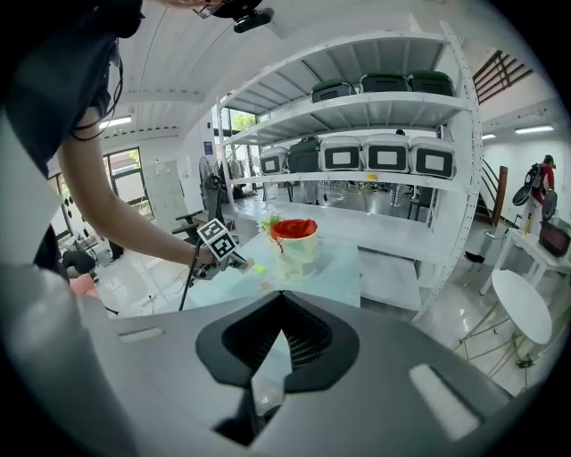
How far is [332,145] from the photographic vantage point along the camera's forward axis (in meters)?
0.812

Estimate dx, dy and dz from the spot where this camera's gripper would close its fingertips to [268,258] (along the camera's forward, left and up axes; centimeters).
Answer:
(55.0, 7.5, -11.0)

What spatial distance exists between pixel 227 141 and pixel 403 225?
1.753 meters

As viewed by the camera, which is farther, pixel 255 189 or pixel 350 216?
pixel 255 189

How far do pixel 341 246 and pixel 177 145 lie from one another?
15.268ft

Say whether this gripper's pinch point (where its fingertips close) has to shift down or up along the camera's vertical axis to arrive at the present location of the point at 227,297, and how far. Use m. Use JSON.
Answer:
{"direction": "down", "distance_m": 0.212}

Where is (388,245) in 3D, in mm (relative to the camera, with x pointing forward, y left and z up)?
(676, -610, -119)

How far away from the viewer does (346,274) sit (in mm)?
500

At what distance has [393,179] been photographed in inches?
21.64

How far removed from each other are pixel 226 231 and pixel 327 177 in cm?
66.9

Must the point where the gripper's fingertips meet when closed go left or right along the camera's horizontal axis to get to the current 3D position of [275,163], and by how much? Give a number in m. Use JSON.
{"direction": "left", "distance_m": 0.082}

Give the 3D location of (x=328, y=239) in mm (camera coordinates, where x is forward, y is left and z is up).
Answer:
(773, -257, -82)

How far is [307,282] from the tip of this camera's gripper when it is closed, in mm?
427

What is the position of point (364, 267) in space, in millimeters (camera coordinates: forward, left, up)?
(1126, -743, -391)

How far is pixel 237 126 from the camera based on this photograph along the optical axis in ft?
14.438

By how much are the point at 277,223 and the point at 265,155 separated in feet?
2.858

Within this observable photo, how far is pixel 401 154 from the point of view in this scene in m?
0.589

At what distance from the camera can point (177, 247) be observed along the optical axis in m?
0.289

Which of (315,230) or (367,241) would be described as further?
(367,241)

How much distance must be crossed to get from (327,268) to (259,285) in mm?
294

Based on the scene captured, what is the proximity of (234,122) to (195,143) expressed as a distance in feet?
6.405

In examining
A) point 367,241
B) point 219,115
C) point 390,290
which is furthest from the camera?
point 219,115

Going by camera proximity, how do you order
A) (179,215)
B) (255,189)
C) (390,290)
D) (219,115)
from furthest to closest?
(255,189) > (179,215) > (219,115) > (390,290)

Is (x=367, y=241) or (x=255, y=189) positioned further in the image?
(x=255, y=189)

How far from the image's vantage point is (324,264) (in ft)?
1.876

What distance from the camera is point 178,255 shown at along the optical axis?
29.0cm

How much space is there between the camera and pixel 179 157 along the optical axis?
2.956 metres
